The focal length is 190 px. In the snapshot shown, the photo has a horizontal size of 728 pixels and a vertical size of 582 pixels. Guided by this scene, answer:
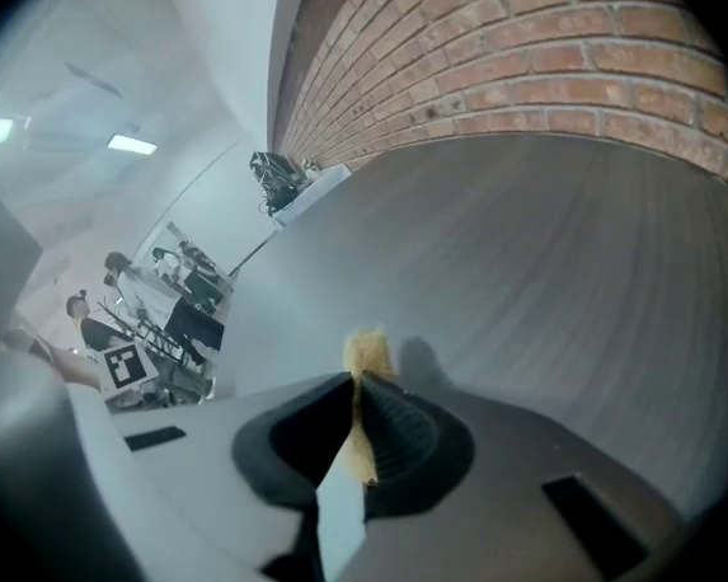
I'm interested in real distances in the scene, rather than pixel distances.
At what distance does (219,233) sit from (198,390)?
3049mm

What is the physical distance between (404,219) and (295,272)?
23.9cm

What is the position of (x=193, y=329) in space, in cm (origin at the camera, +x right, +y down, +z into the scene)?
(-159.4, 39.3, 143.2)

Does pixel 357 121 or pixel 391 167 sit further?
pixel 357 121

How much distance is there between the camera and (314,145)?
123.5 centimetres

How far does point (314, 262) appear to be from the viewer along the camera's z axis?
0.361m

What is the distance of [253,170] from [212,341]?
64.01 inches

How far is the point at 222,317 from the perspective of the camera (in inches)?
98.00

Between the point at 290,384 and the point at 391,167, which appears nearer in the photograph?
the point at 290,384

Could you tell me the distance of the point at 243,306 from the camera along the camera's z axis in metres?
0.419

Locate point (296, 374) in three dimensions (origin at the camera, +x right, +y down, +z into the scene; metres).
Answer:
(-0.079, 0.100, 0.212)

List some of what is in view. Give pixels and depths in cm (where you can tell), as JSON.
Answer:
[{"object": "sponge", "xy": [365, 355], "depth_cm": 13.0}, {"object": "brick wall", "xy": [525, 48]}]

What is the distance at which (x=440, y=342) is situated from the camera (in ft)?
0.500

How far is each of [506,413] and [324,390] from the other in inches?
4.42

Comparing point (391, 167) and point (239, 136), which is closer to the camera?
point (391, 167)

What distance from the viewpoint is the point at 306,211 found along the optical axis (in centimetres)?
66.9

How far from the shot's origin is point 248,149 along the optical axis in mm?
2606

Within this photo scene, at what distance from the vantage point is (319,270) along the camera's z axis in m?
0.334
